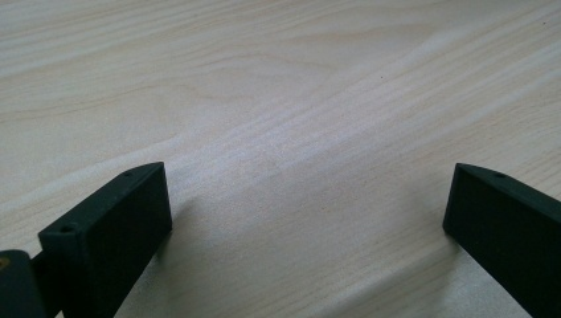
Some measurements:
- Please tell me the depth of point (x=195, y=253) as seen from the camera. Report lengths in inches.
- I'd say 5.2 inches.
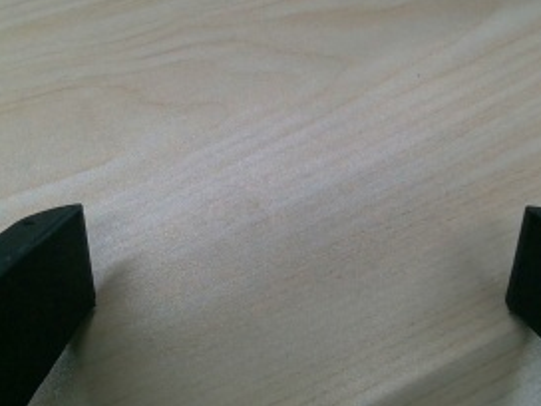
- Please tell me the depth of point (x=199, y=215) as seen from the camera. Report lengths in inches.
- I'd say 6.0 inches.
